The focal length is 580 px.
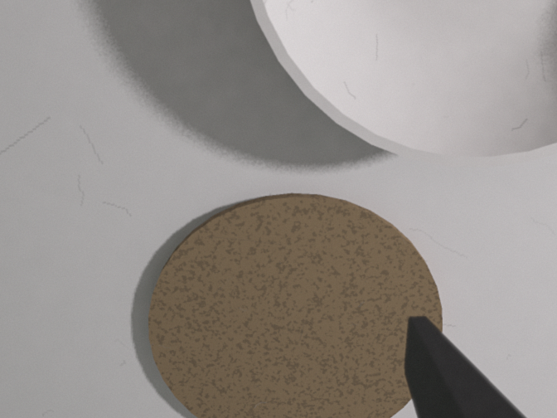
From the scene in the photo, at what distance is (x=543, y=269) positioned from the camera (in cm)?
20.2

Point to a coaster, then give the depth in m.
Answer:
(290,316), 0.204 m

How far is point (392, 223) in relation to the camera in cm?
19.5

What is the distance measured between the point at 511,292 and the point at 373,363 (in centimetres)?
5.5

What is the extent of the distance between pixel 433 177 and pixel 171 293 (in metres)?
0.10

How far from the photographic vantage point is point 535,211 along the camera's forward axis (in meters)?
0.19

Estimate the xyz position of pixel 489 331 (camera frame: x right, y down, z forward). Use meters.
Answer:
(0.076, 0.044, 0.211)

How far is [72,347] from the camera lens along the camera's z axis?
0.700ft

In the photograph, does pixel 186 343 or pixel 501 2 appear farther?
pixel 186 343

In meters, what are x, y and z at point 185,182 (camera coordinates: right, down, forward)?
(-0.030, -0.009, 0.190)

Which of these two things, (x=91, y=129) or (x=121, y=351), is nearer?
(x=91, y=129)

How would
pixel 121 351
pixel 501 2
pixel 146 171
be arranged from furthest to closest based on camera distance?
pixel 121 351, pixel 146 171, pixel 501 2

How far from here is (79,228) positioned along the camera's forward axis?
0.20 m

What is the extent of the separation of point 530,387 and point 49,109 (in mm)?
198

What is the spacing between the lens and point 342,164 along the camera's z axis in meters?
0.19

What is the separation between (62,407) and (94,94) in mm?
123

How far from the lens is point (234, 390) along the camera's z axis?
0.707ft

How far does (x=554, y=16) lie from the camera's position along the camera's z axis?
0.545 ft
